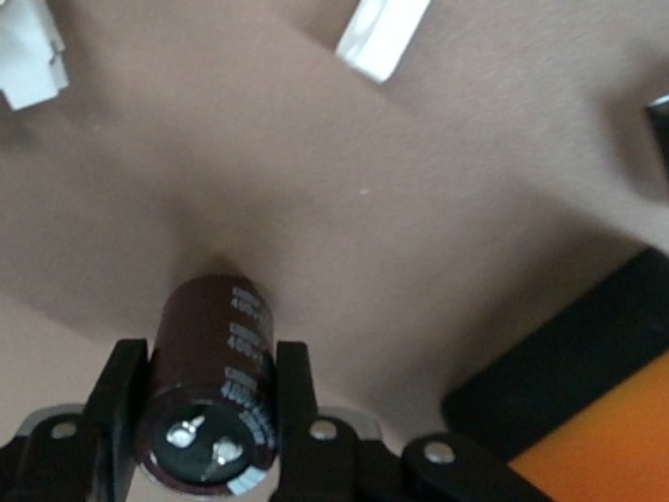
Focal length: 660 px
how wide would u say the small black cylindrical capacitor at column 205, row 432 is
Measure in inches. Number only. 1.0
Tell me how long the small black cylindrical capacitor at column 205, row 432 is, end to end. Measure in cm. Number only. 5.2
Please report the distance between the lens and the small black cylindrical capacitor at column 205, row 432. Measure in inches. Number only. 5.3
